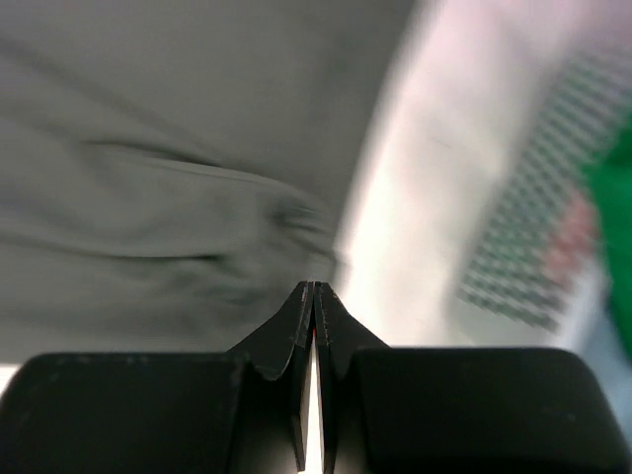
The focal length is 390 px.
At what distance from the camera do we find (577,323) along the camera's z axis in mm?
174

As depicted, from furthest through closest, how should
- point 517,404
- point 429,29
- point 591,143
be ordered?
point 429,29 > point 591,143 > point 517,404

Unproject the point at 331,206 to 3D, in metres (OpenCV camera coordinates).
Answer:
(0.011, -0.017, 0.230)

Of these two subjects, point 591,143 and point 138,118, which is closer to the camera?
point 138,118

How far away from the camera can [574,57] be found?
0.273 metres

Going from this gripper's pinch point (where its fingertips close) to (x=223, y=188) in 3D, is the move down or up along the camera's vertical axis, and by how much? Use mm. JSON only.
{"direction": "up", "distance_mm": 45}

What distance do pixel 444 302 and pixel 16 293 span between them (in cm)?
25.4

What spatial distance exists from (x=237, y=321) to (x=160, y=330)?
0.040m

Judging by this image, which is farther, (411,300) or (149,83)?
(411,300)

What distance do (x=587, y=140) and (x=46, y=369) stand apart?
267 millimetres

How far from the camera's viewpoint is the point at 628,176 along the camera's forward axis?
0.152 meters

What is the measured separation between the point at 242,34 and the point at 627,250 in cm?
20.0

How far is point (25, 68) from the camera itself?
16.0 cm

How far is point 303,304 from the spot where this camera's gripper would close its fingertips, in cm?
3.0

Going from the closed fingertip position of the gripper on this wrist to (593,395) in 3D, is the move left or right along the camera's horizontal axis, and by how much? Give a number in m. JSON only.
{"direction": "right", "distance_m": 0.022}

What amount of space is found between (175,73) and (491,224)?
22.3 cm

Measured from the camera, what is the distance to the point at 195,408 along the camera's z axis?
0.035 meters

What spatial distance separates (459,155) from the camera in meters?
0.267

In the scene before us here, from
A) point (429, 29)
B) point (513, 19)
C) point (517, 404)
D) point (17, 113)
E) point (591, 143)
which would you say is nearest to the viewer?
point (517, 404)

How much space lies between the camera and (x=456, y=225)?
27.5cm

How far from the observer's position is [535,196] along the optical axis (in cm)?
23.9

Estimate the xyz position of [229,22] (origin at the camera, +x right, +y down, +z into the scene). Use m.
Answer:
(-0.041, -0.105, 0.191)

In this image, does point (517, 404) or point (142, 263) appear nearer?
point (517, 404)

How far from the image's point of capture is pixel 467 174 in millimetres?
272

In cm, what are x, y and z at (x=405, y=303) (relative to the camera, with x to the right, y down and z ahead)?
(6.3, 4.7, 26.6)

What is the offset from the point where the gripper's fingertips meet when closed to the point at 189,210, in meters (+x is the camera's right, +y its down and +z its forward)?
(-0.062, -0.033, 0.047)

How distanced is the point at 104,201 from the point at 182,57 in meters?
0.078
